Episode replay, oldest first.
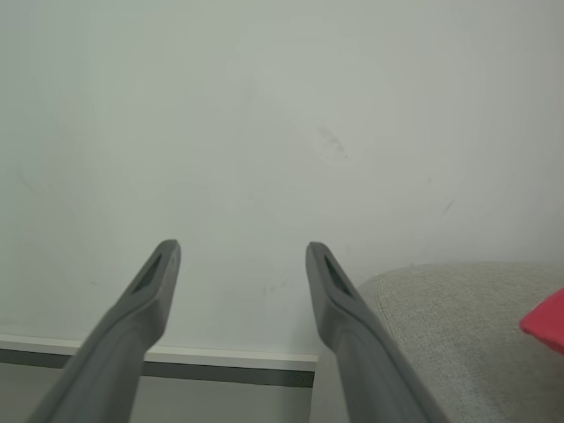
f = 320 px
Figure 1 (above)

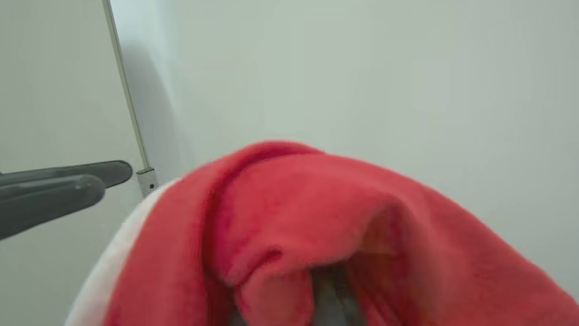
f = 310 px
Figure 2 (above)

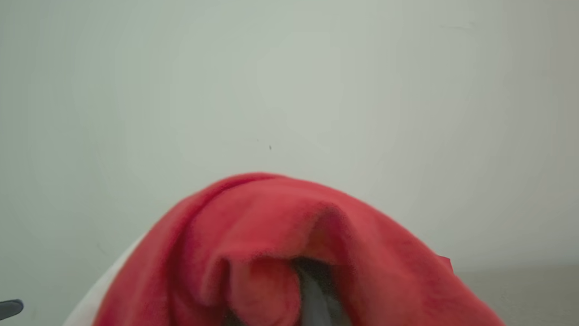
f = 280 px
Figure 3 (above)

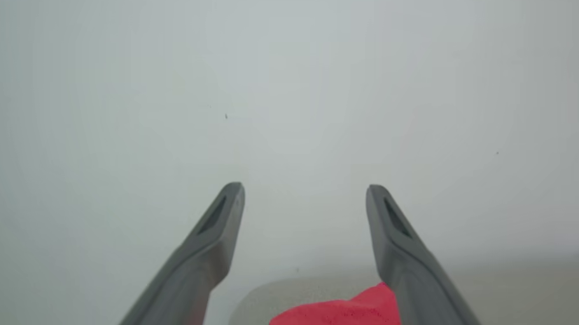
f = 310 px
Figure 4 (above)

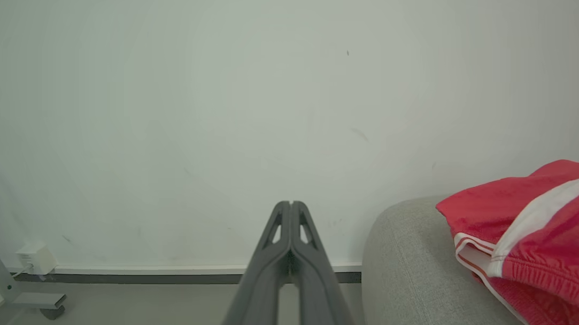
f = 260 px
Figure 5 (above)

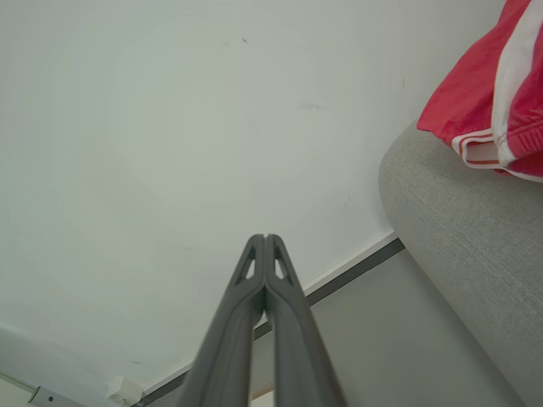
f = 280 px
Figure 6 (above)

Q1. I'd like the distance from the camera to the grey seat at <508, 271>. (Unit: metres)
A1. 0.210 m.

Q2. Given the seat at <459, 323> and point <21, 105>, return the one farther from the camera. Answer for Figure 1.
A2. Point <21, 105>.

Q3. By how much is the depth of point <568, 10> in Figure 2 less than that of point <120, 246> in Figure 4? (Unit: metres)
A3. 0.290 m.

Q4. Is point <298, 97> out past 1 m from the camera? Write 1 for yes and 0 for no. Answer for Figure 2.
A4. 0

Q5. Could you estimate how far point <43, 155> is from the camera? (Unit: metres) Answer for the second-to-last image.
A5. 0.694 m.

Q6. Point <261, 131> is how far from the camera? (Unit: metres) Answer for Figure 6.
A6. 0.559 m.

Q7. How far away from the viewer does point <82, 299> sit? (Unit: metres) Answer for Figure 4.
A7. 0.685 m.

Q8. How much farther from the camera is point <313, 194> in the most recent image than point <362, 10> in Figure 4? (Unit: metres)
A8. 0.127 m.

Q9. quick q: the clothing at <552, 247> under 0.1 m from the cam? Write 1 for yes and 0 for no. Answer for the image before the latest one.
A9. 0

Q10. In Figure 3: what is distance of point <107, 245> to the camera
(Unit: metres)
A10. 0.621 m.

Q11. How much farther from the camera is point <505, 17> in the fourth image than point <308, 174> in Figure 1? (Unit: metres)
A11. 0.075 m.

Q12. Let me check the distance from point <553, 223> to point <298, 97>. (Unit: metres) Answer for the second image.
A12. 0.484 m.

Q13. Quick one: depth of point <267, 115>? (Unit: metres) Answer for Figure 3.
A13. 0.600 m.

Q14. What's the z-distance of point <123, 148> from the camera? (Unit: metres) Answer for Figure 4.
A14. 0.575 m.

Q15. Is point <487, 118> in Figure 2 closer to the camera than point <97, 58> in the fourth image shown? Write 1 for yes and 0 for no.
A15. 1

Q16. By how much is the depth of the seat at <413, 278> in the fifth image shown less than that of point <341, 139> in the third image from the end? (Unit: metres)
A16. 0.265 m.

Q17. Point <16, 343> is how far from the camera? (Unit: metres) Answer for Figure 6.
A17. 0.800 m.

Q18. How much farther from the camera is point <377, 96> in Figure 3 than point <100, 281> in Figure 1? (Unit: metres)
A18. 0.122 m.

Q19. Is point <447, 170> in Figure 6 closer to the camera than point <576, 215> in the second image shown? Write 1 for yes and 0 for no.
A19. 1

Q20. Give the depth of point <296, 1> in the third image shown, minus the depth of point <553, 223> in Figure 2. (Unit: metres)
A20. 0.149 m.

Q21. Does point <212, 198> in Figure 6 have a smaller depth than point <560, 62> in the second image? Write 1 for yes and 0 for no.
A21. 0

